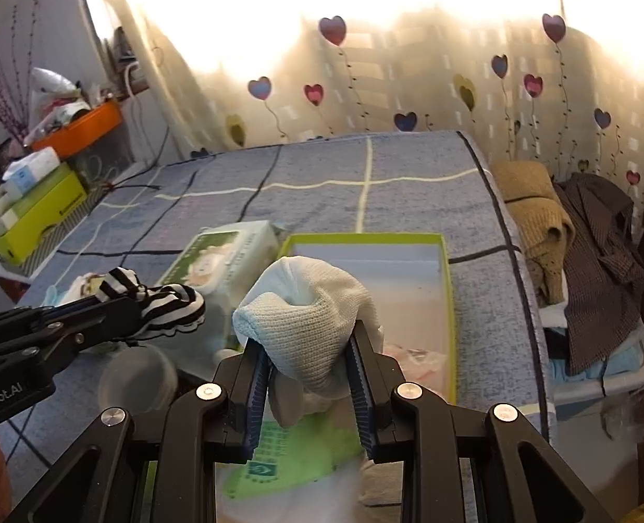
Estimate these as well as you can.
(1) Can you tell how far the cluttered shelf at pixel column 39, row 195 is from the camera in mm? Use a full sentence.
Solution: The depth of the cluttered shelf at pixel column 39, row 195 is 526 mm.
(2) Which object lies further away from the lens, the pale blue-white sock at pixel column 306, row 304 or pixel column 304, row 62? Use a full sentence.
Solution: Of the pale blue-white sock at pixel column 306, row 304 and pixel column 304, row 62, the camera is farther from pixel column 304, row 62.
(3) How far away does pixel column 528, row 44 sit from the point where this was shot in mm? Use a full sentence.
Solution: The z-distance from the camera to pixel column 528, row 44 is 414 mm.
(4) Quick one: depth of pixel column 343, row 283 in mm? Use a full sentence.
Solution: Pixel column 343, row 283 appears at a camera distance of 123 mm.
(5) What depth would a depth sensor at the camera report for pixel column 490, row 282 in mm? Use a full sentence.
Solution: From the look of it, pixel column 490, row 282 is 259 mm from the camera.
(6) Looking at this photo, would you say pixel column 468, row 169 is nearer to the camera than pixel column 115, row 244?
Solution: yes
